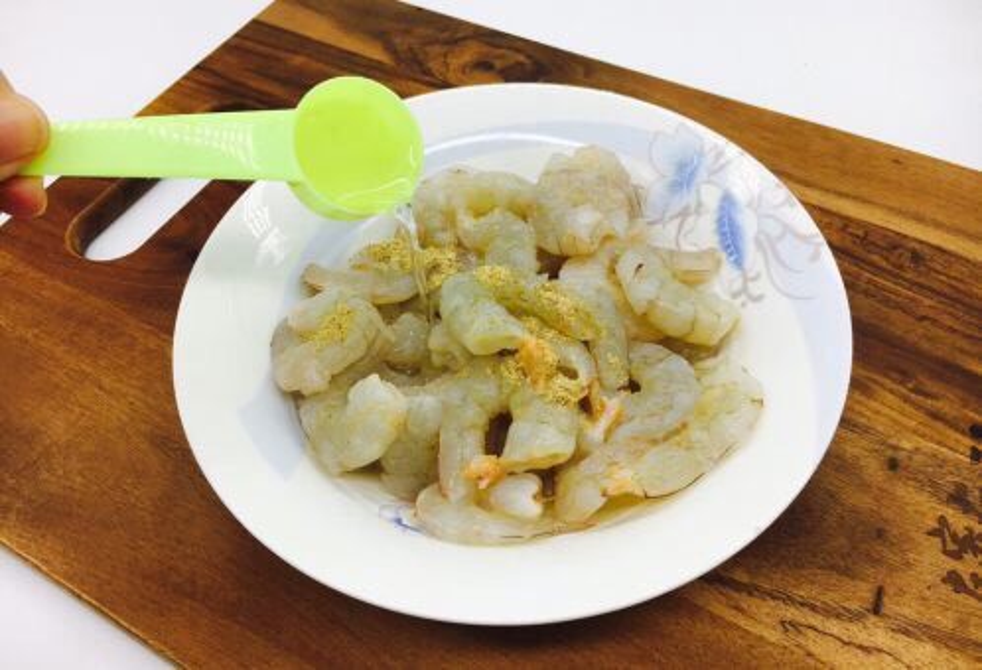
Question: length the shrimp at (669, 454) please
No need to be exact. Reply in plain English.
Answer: The span of the shrimp at (669, 454) along its longest direction is 0.07 m.

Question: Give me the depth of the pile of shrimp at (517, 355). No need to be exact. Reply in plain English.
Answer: From the look of it, the pile of shrimp at (517, 355) is 0.39 m from the camera.

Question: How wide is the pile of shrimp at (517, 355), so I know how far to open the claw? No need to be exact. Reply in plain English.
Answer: The physical width of the pile of shrimp at (517, 355) comes out to 0.14 m.

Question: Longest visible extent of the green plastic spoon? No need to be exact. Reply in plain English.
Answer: Taking its longest dimension, the green plastic spoon measures about 0.11 m.

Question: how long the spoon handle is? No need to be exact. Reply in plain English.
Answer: The true length of the spoon handle, not its pixel size, is 0.08 m.

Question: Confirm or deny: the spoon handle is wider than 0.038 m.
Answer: no

